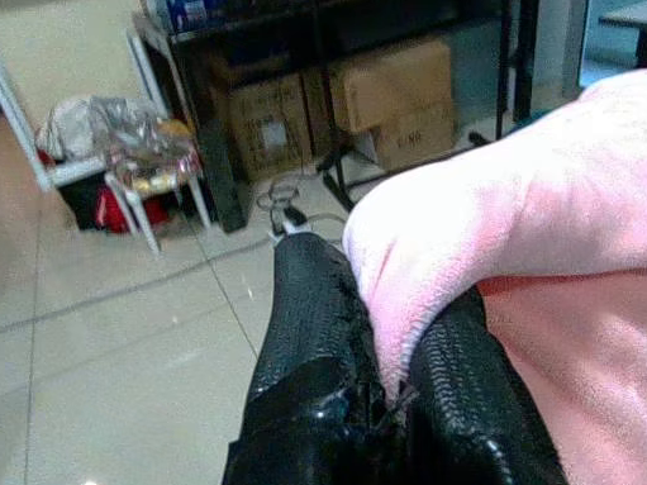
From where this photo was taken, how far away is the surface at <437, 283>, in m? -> Around 0.067 m
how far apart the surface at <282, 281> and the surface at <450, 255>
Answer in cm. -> Around 2.5 cm
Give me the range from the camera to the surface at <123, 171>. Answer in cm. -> Around 156.0 cm
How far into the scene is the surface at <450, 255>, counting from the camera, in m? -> Around 0.068 m
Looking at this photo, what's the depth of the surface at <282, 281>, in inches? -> Around 3.0 in
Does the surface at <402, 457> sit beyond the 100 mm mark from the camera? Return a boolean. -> False
